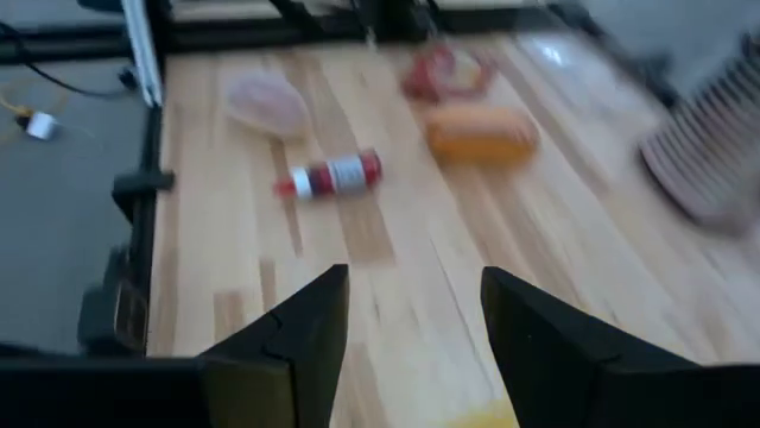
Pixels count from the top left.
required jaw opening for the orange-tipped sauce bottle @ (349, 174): 3.6 cm
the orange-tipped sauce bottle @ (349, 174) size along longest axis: 11.8 cm
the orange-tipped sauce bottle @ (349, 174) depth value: 41.8 cm
